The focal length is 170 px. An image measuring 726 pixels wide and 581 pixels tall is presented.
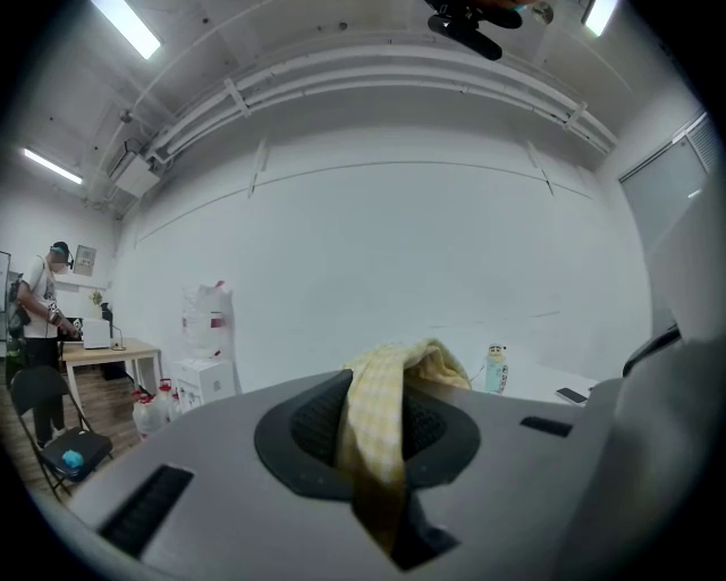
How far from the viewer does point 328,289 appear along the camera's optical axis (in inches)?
37.33

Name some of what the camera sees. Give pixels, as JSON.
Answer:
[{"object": "clothing", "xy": [378, 421]}]

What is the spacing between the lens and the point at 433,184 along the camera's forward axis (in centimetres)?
96.7

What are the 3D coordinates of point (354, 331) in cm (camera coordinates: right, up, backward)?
(-3.5, -23.4, -90.5)

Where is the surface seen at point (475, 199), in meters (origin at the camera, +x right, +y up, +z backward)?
(0.753, 0.588, -0.926)

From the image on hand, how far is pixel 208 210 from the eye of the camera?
3.801 feet

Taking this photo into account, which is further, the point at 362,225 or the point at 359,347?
the point at 362,225

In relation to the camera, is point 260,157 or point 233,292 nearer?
point 233,292

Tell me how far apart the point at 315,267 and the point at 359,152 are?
91.0 centimetres

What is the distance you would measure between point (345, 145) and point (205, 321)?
5.087ft

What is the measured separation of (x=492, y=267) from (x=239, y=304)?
160.8 cm

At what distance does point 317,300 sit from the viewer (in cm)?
94.7

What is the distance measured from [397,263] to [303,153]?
45.60 inches

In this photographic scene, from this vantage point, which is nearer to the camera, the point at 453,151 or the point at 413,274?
the point at 413,274

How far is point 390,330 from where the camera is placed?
0.89 m

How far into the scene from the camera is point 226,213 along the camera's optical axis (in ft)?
3.67

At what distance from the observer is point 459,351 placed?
0.83m

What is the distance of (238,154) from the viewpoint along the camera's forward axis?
122.2 centimetres
